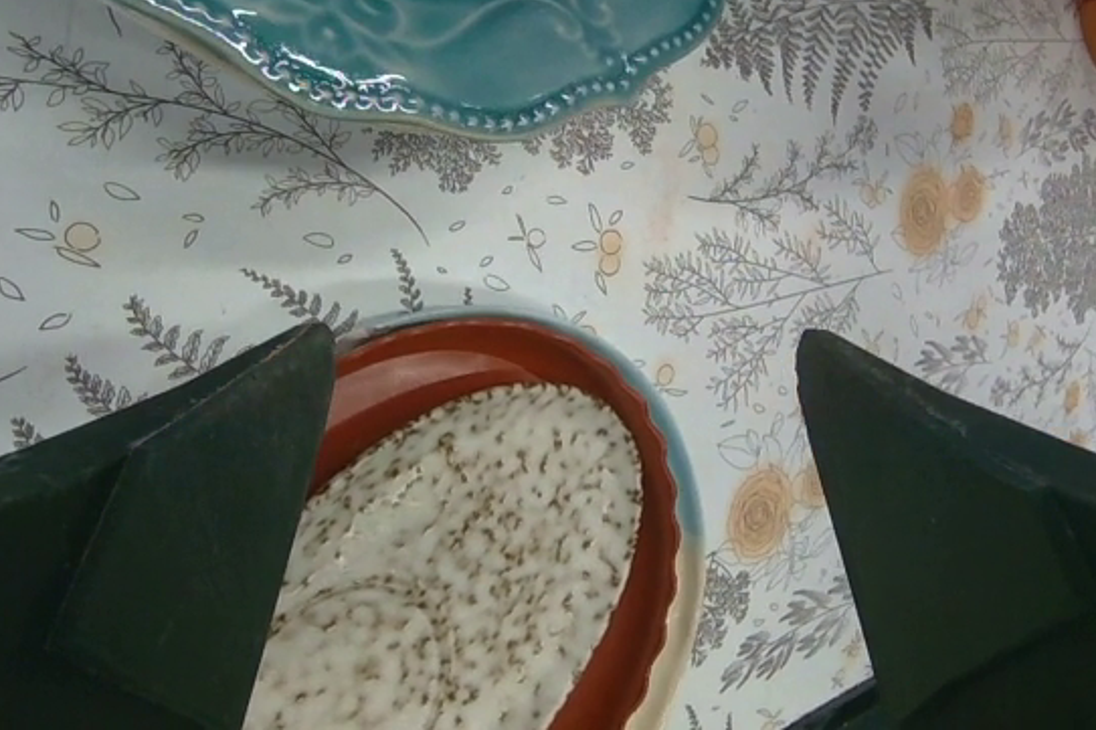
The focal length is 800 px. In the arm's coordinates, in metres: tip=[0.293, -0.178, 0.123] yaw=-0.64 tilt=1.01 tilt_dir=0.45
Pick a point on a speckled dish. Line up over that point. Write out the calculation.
Speckled dish: pixel (421, 360)
Spot straight below the gripper: (357, 304)
Error right in the image ≈ 0.013 m
Error up in the image ≈ -0.016 m
Image right, in the arm's axes = (cos(yaw), sin(yaw)) = (cos(-0.64), sin(-0.64)) = (0.802, -0.597)
Image up, in the arm's axes = (-sin(yaw), cos(yaw)) = (0.597, 0.802)
Move = error right * image right + error up * image up = 0.013 * (0.802, -0.597) + (-0.016) * (0.597, 0.802) = (0.001, -0.021) m
New position = tip + move = (0.293, -0.178) + (0.001, -0.021) = (0.294, -0.199) m
Length of the move = sqrt(0.001^2 + (-0.021)^2) = 0.021 m
Lined up to begin with (within 0.02 m)? 0.021 >= 0.02, so no
